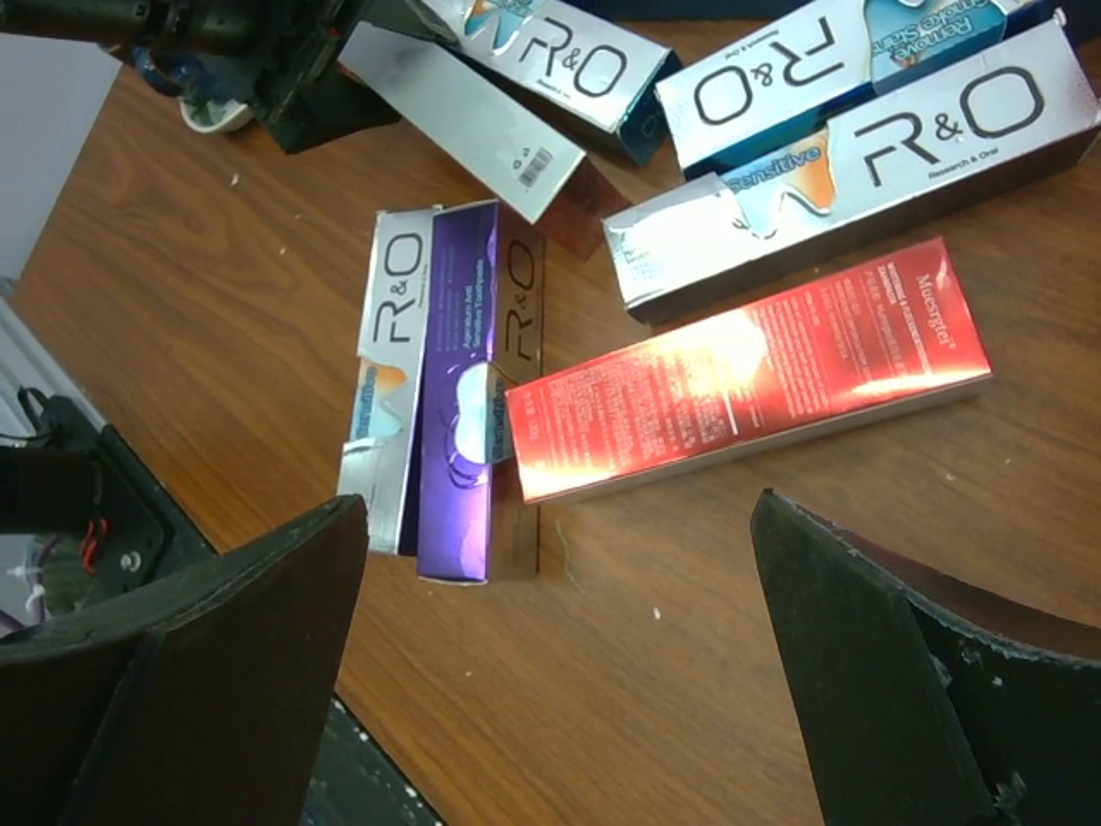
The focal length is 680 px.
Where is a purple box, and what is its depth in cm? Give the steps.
Location: (479, 532)
Edge pixels: (477, 582), (486, 202)
Apparent size = √((486 - 477)² + (582 - 202)²) = 380 px
Physical size ≈ 18.6 cm
Distance from the camera = focal length · physical size / apparent size = 680 · 18.6 / 380 = 33.3 cm
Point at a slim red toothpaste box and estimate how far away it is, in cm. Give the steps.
Location: (873, 343)
Edge pixels: (519, 467), (969, 310)
Apparent size = √((969 - 519)² + (467 - 310)²) = 477 px
Physical size ≈ 19.3 cm
Distance from the camera = focal length · physical size / apparent size = 680 · 19.3 / 477 = 27.5 cm
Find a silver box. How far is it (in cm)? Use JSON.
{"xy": [1003, 119], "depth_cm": 24.6}
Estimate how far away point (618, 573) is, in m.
0.331
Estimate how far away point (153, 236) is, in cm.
54.2
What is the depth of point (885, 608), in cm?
8.8
